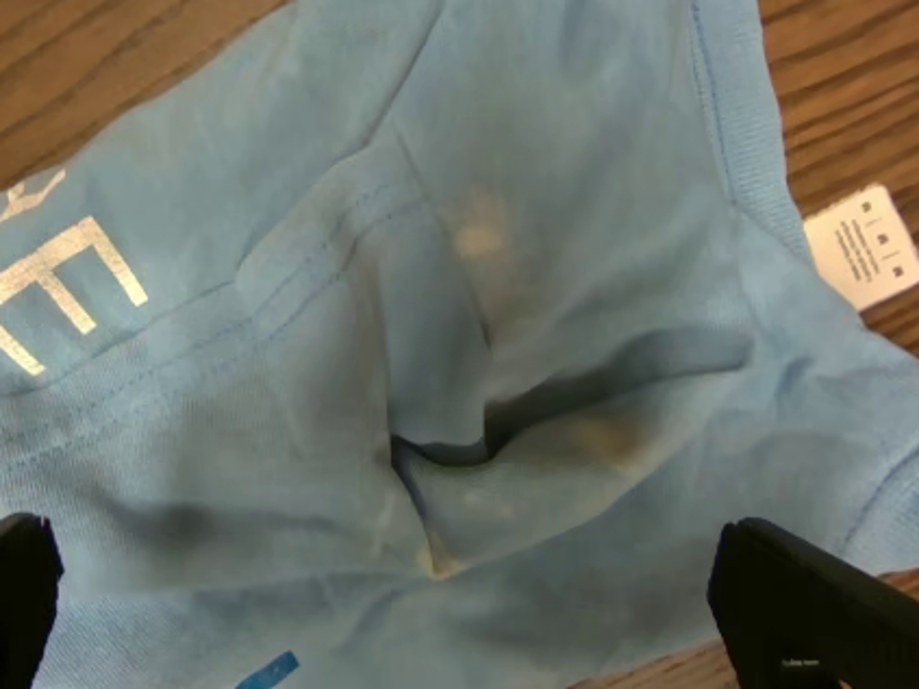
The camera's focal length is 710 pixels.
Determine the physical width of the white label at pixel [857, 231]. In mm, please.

around 23 mm

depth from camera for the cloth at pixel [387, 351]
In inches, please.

around 6 in

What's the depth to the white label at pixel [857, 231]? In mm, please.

around 170 mm

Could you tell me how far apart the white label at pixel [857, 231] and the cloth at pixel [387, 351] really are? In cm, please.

around 12 cm

